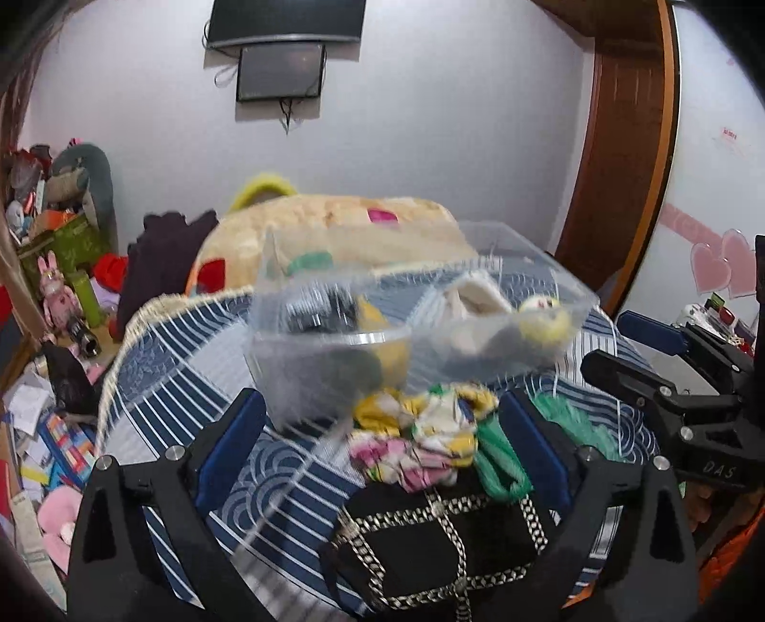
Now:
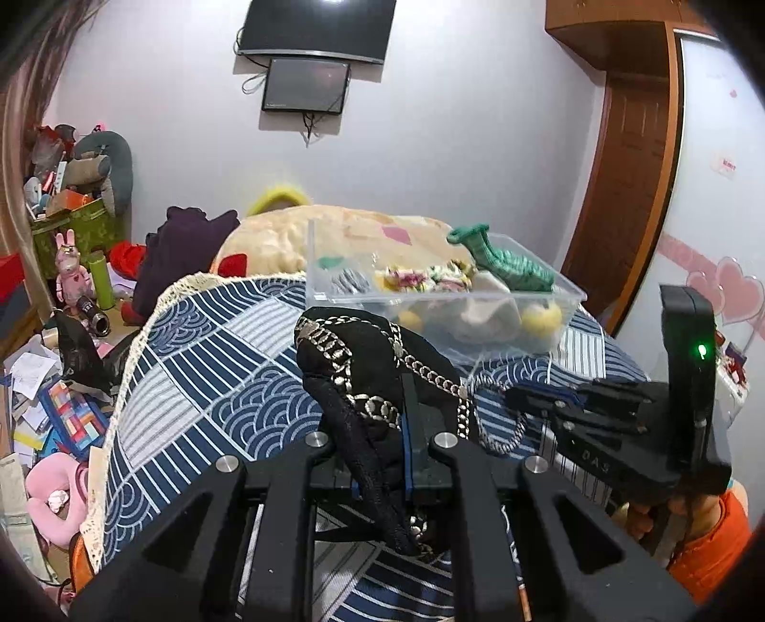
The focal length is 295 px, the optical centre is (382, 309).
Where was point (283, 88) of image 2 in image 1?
[256, 77]
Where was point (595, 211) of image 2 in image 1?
[591, 179]
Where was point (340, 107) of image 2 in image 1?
[318, 90]
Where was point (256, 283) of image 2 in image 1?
[222, 303]
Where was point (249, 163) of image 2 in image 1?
[229, 157]
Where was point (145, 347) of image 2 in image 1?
[114, 390]
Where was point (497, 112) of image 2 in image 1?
[484, 83]
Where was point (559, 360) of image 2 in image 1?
[567, 374]
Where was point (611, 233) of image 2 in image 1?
[609, 201]
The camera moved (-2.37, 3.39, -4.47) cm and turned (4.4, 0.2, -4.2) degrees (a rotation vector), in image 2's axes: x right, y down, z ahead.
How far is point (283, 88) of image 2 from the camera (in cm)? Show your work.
Same point in image 1: (256, 77)
Lens distortion: too large to triangulate
Estimated depth: about 104.0 cm
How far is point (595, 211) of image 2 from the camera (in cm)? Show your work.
Same point in image 1: (591, 179)
Lens distortion: too large to triangulate
Estimated depth: about 174.7 cm
